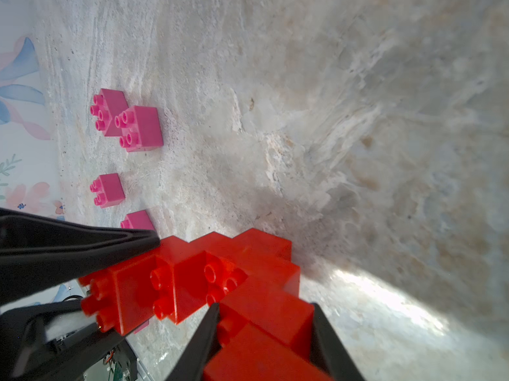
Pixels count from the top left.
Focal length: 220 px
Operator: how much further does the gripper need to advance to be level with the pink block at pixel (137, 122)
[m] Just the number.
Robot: 0.119
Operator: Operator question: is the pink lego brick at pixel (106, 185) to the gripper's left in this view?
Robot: yep
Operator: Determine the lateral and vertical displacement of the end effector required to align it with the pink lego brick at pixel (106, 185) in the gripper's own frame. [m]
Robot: 0.194 to the left and 0.022 down
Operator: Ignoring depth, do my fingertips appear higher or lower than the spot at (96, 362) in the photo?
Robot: higher
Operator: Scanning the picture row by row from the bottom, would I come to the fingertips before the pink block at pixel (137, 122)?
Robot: yep
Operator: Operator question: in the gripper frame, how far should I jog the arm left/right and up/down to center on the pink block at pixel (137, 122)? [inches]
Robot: 4.3 to the left and 2.1 up
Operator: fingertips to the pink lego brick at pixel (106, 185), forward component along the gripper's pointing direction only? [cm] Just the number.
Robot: 16.9
